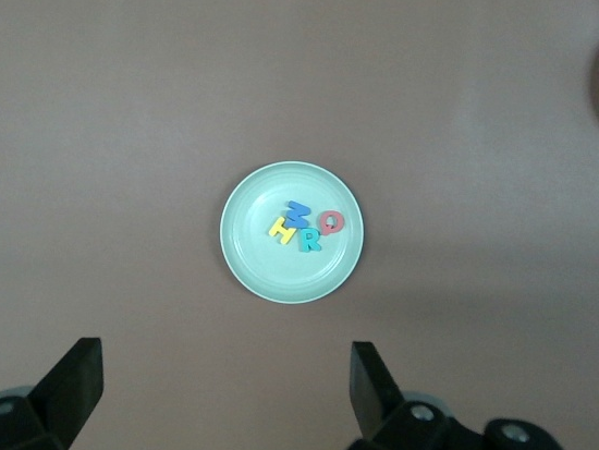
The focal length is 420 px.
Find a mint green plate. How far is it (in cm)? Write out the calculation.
Position in the image: (288, 275)
Opposite edges: (220, 232), (363, 232)
Apparent size = 363 - 220 = 143 px
Real size: about 20.0 cm
Distance = focal length * real size / apparent size = 420 * 20.0 / 143 = 58.7 cm
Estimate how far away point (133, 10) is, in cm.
62.1
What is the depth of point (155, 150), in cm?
62.4
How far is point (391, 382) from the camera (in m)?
0.122
